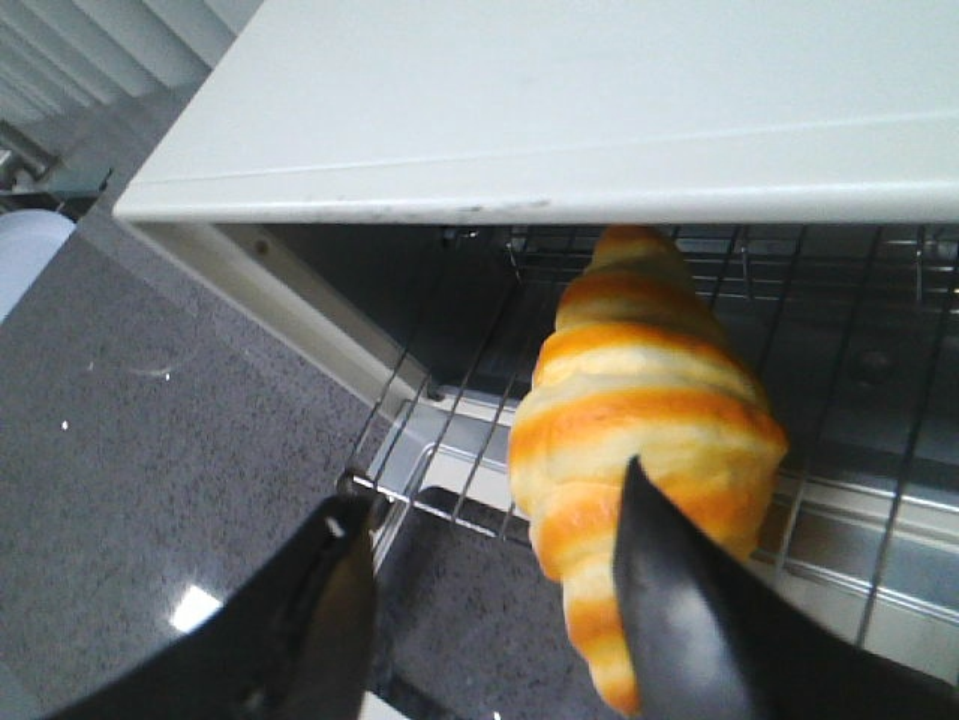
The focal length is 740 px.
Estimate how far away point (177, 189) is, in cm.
22.3
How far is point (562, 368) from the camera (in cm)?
21.6
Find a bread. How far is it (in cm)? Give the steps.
Location: (637, 375)
Endpoints: (514, 423), (760, 520)
Apparent span = sqrt((760 - 514)^2 + (520 - 423)^2) = 264 px
Actual span ≈ 7.3 cm
Depth = focal length * actual span / apparent span = 740 * 7.3 / 264 = 20.5 cm
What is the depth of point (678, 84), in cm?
12.5
